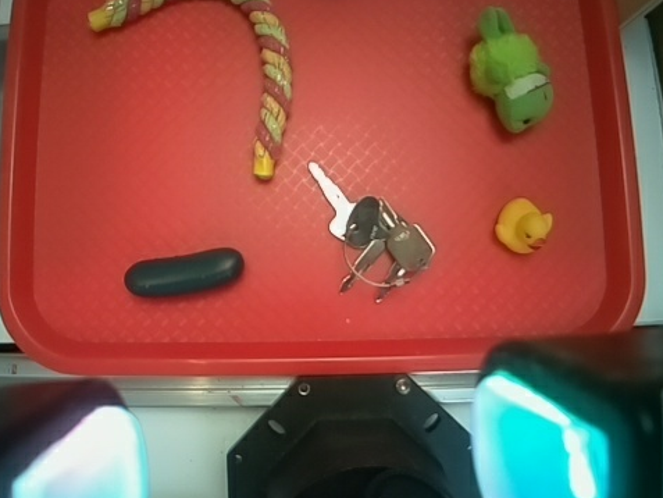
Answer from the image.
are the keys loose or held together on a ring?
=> held together on a ring
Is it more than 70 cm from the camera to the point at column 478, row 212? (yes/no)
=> no
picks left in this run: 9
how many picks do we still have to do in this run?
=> There are 9 picks left in this run.
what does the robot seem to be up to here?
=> It looks like it's getting ready to pick up small items, though nothing is gripped yet.
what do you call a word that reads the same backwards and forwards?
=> It's called a palindrome.
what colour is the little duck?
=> The little duck is yellow.
